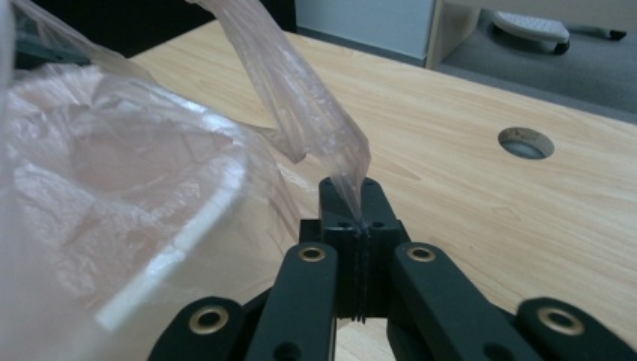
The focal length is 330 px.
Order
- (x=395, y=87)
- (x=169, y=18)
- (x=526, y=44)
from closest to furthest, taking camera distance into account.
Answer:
(x=395, y=87)
(x=169, y=18)
(x=526, y=44)

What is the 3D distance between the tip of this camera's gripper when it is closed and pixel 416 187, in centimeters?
19.5

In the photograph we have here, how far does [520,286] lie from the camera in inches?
8.75

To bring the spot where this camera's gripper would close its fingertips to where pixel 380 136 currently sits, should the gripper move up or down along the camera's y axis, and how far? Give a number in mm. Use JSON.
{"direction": "up", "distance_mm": 53}

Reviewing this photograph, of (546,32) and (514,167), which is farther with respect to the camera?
(546,32)

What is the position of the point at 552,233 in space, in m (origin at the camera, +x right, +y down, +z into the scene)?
(0.180, 0.041, 0.249)

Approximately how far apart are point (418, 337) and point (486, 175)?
0.884 ft

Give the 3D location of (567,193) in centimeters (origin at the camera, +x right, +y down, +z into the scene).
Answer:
(21.2, 1.1, 27.5)

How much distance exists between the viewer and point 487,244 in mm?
246

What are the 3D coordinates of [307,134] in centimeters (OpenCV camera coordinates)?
(-0.4, -1.6, 11.8)

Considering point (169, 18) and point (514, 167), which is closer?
point (514, 167)

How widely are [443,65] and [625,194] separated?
1.503 metres

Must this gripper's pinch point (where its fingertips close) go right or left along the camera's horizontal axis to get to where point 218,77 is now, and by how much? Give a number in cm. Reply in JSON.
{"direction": "left", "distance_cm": 14.7}

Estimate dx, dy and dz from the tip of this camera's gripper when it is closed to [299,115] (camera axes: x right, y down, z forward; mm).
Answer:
(-15, -30, 7)

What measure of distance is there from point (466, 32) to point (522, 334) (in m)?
2.028

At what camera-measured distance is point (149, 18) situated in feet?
3.779

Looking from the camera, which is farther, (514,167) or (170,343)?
(514,167)

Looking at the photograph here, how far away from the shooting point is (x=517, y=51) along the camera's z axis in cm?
164.3

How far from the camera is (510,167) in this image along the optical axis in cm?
30.0

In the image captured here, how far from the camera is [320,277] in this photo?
63 millimetres

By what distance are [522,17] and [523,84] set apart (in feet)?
1.592

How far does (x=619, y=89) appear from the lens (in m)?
1.364

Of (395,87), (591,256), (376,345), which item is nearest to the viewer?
(376,345)

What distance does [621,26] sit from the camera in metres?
1.067

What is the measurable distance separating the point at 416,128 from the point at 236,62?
0.946ft

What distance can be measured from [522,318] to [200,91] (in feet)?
1.462

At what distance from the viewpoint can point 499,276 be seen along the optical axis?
0.228 meters
